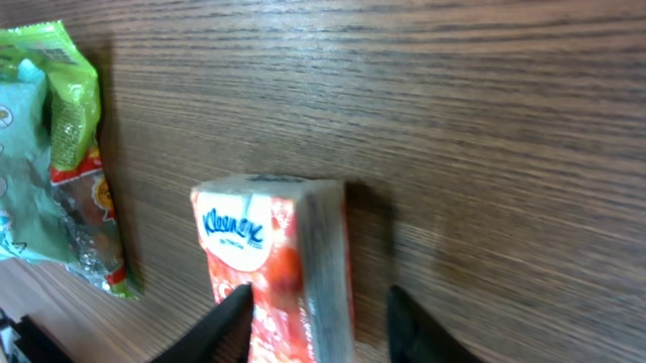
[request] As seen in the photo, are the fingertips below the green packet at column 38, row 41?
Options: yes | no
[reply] yes
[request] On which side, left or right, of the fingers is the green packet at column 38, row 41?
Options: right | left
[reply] left
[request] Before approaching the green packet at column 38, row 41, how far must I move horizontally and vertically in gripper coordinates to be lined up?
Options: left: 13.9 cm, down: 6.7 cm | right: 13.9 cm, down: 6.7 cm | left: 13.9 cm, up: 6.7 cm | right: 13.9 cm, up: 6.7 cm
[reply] left: 13.9 cm, up: 6.7 cm
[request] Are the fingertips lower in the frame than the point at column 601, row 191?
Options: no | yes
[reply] yes
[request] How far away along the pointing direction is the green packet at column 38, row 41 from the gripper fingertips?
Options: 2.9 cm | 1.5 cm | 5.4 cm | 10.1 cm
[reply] 10.1 cm
